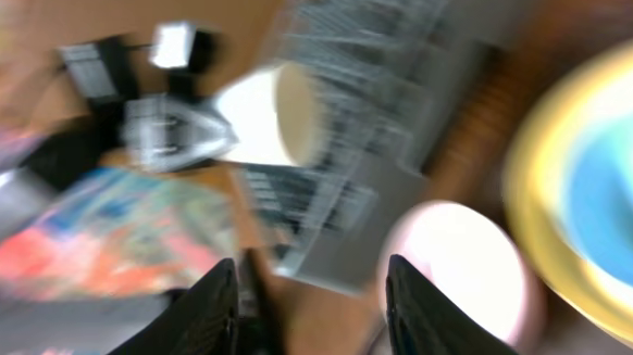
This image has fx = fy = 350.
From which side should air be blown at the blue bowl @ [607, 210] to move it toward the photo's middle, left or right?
right

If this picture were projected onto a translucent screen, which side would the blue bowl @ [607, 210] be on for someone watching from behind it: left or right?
left

